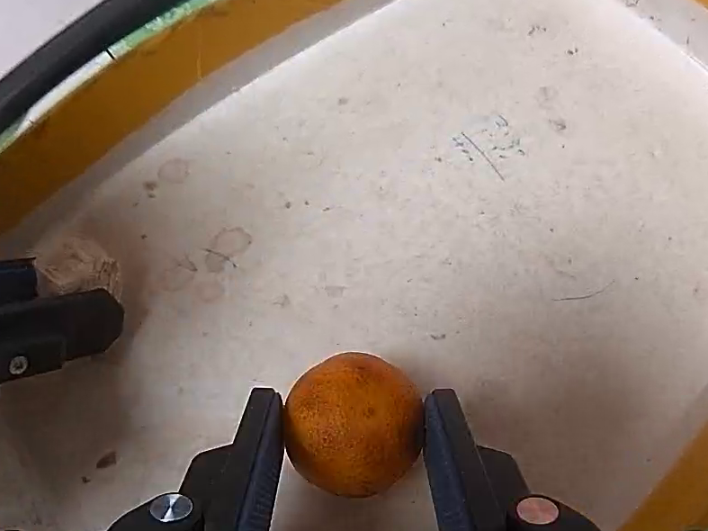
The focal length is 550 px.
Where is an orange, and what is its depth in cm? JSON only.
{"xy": [352, 425], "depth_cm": 11.2}
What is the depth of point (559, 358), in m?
0.141
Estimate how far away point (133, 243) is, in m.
0.171
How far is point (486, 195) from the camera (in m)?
0.166
